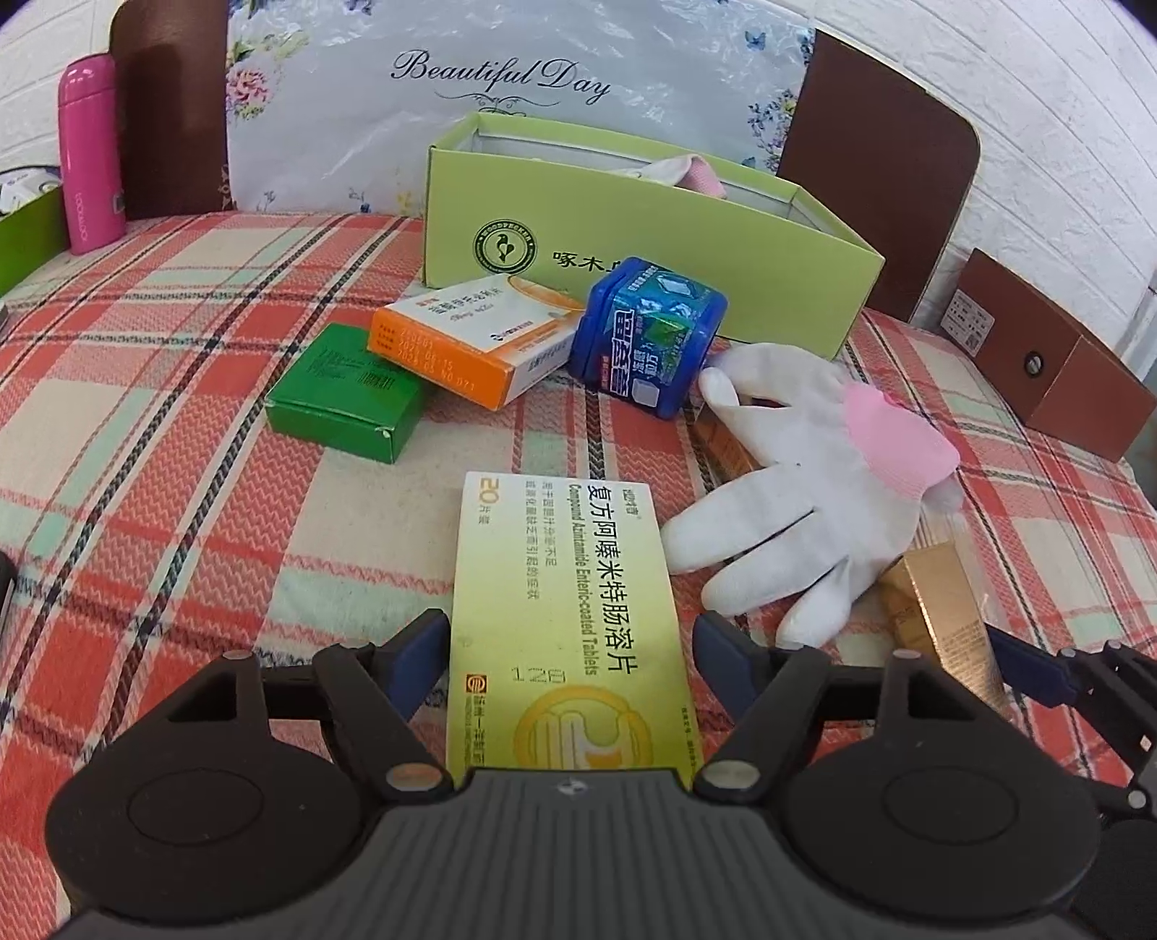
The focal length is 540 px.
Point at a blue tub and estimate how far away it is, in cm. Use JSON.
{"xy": [648, 337], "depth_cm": 22.9}
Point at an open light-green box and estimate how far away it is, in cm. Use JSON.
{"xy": [651, 239], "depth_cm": 27.6}
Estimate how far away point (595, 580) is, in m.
0.152
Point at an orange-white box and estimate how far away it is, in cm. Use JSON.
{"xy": [471, 344], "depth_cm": 19.7}
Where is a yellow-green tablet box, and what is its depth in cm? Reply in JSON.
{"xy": [568, 622], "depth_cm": 14.1}
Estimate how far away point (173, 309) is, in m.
0.247
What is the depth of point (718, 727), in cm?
14.7
